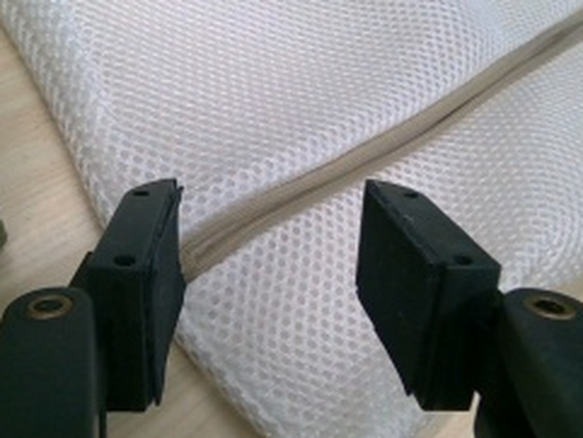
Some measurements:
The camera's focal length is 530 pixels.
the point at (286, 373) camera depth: 14.5 cm
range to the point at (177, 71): 17.9 cm
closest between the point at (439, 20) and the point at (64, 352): the point at (64, 352)
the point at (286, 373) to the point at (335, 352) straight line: 1.7 cm
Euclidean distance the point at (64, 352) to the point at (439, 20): 21.8 cm
